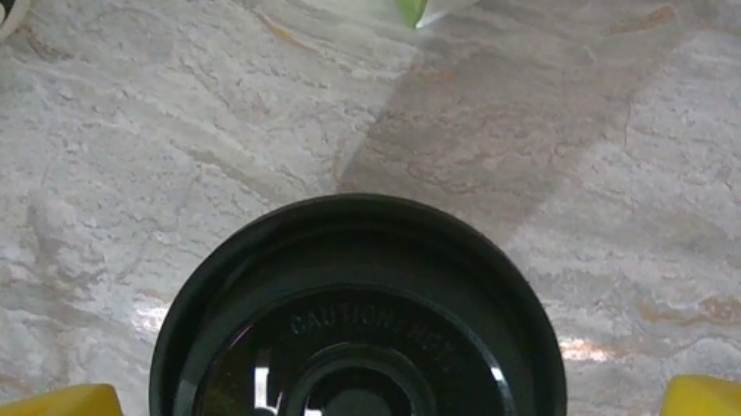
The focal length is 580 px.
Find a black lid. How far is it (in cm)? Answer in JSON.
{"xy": [358, 374], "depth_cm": 10.8}
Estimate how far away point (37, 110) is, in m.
0.224
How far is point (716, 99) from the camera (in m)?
0.221
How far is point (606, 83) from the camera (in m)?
0.221
